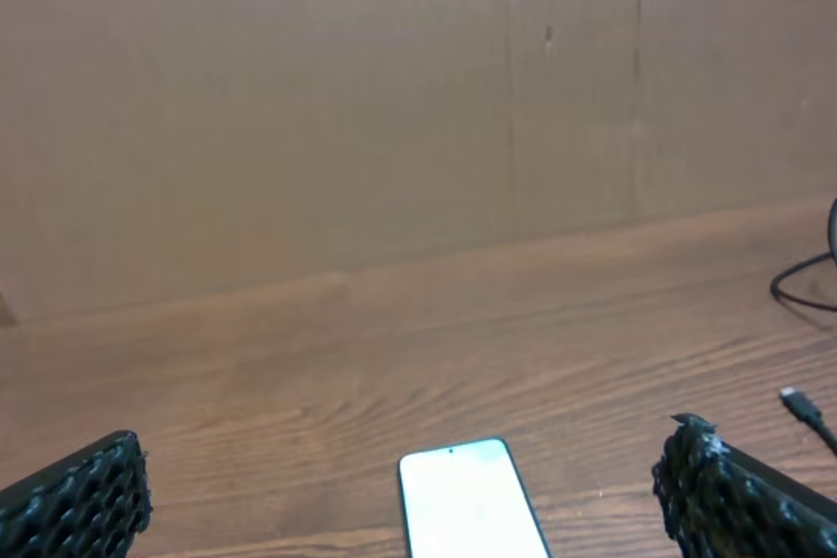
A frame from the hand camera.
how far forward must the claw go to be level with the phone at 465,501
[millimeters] 145
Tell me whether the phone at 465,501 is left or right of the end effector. right
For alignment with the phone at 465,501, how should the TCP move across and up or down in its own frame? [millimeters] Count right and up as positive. [47, -183]
